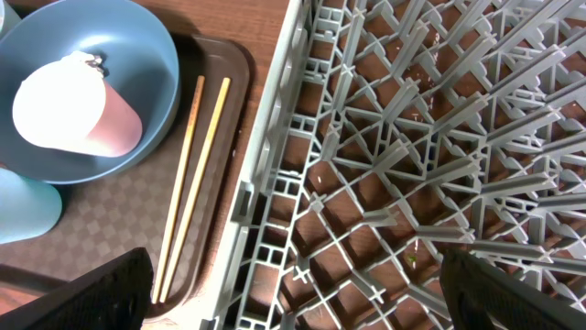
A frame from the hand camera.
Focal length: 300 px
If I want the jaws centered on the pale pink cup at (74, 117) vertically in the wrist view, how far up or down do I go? Up: 0.6 centimetres.
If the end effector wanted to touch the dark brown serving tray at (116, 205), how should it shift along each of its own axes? Left: 18.4 centimetres / down: 9.8 centimetres / forward: 19.2 centimetres.
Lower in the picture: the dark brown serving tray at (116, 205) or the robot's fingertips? The robot's fingertips.
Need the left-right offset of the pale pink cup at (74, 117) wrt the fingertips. Left: 17.5 centimetres.
